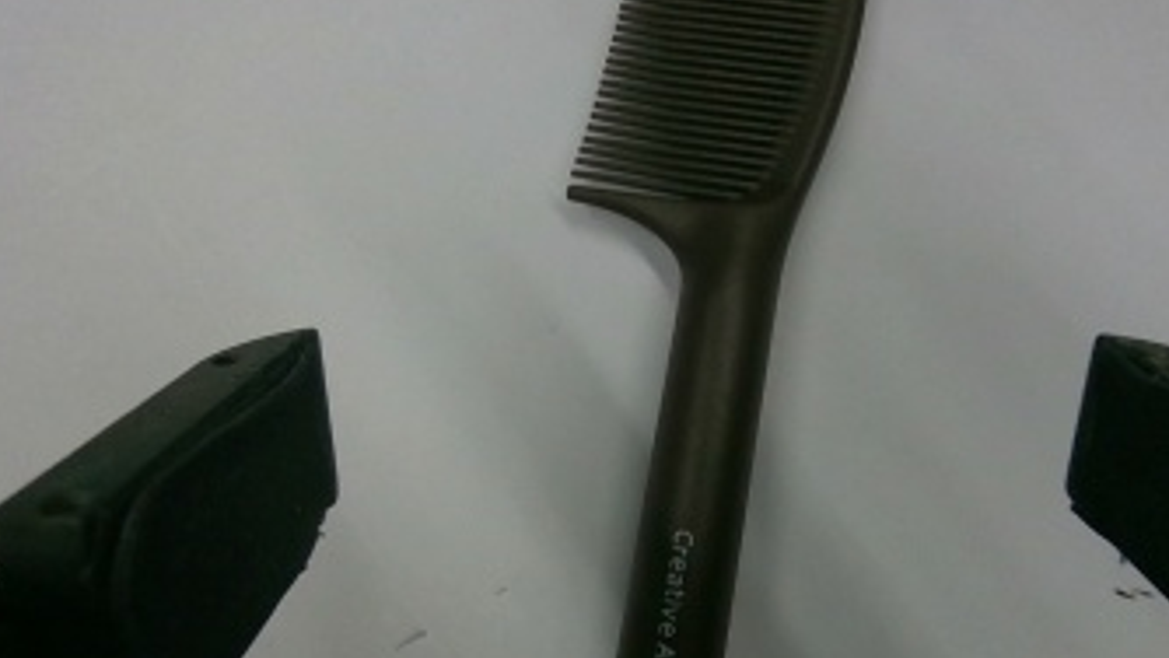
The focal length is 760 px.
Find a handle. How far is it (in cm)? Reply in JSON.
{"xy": [677, 624], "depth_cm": 12.8}
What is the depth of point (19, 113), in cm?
16.6
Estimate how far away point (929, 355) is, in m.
0.155
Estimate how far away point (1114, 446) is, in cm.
8.4
